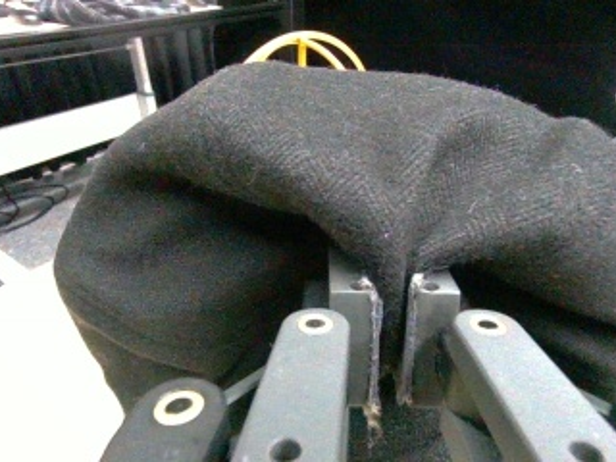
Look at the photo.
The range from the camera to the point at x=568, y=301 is 8.4 cm.
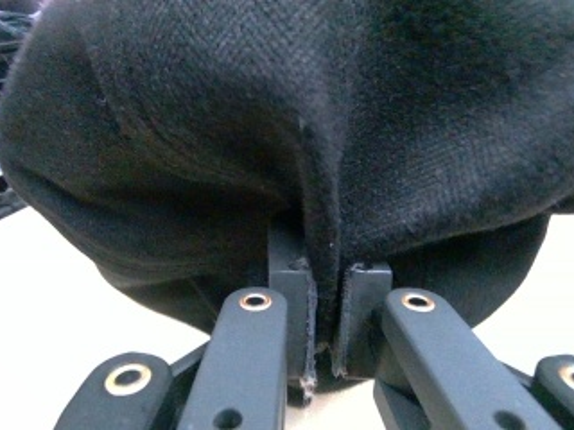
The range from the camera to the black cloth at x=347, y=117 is 7.8 cm.
